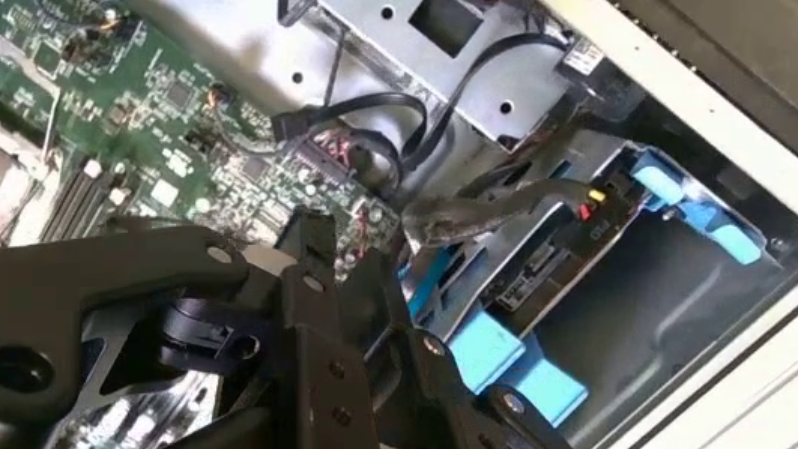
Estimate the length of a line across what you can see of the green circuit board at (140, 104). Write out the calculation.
Actual size ~ 8.5 cm
Edges: (97, 163), (184, 48)
Apparent size = sqrt((184 - 97)**2 + (163 - 48)**2) = 144 px
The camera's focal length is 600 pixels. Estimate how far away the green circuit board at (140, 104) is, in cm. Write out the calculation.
Depth = focal length * actual size / apparent size = 600 * 8.5 / 144 = 35.4 cm
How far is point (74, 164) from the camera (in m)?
0.351
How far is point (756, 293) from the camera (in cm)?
19.6
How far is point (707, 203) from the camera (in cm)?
19.7
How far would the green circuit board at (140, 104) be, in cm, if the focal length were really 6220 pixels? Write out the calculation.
Depth = focal length * actual size / apparent size = 6220 * 8.5 / 144 = 367.2 cm
